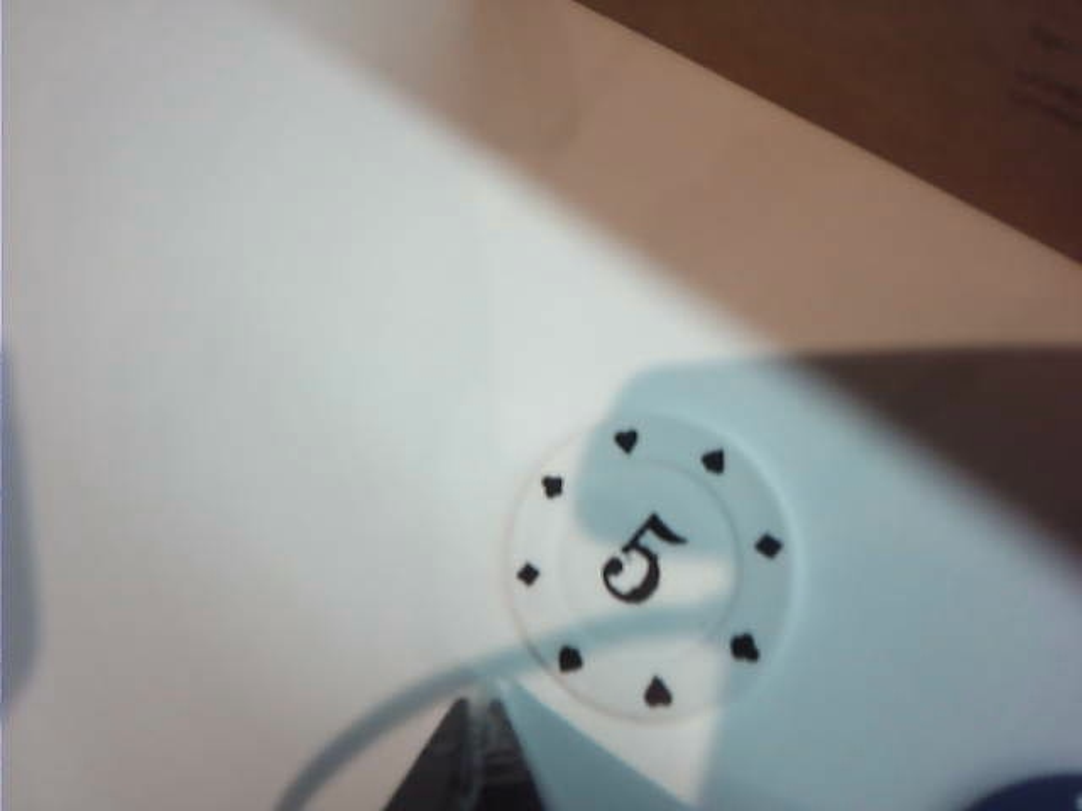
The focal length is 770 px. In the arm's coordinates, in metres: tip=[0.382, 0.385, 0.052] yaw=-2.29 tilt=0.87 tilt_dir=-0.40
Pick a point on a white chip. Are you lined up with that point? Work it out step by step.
White chip: pixel (651, 568)
Going straight down, the gripper lands at: (509, 695)
Offset right in the picture ≈ 0.021 m
Offset up in the picture ≈ 0.017 m
Picture right, in the arm's axes = (cos(yaw), sin(yaw)) = (cos(-2.29), sin(-2.29)) = (-0.659, -0.752)
Picture up, in the arm's axes = (-sin(yaw), cos(yaw)) = (0.752, -0.659)
Move = offset right × picture right + offset up × picture up = 0.021 × (-0.659, -0.752) + 0.017 × (0.752, -0.659) = (-0.001, -0.027) m
New position = tip + move = (0.382, 0.385) + (-0.001, -0.027) = (0.381, 0.358) m
Distance to move = √((-0.001)² + (-0.027)²) = 0.027 m
Lined up (within 0.02 m)? 0.027 ≥ 0.02, so no
